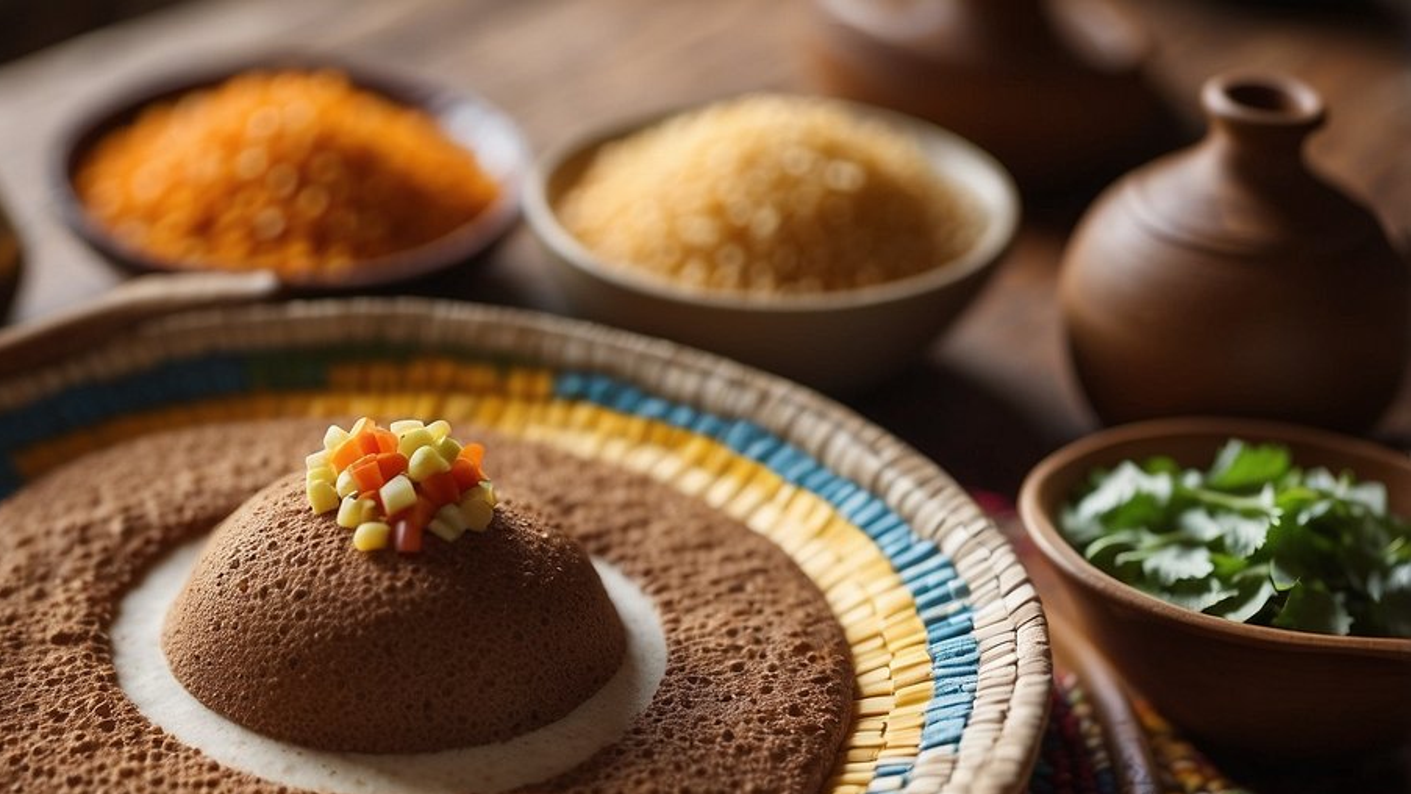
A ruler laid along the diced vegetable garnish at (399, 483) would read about 1.7 inches.
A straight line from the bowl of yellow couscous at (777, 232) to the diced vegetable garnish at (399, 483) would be 8.6 inches long.
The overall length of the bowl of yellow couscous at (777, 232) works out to 5.6 inches.
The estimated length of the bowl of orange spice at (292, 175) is 5.8 inches.
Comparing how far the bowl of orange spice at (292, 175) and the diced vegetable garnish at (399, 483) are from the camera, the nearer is the diced vegetable garnish.
